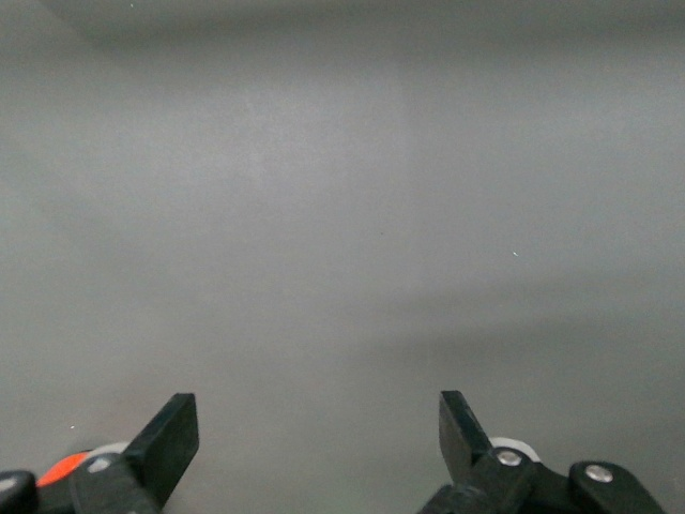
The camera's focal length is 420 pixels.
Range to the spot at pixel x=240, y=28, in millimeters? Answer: 561 millimeters.
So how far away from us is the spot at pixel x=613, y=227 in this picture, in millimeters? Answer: 581 millimeters.
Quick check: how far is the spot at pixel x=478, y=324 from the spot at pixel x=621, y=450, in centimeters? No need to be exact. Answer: 30 centimeters.
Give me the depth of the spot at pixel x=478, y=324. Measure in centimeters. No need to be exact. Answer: 60 centimeters.
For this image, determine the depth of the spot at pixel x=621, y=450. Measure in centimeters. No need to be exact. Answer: 62 centimeters.
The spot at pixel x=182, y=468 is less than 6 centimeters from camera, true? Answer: No.
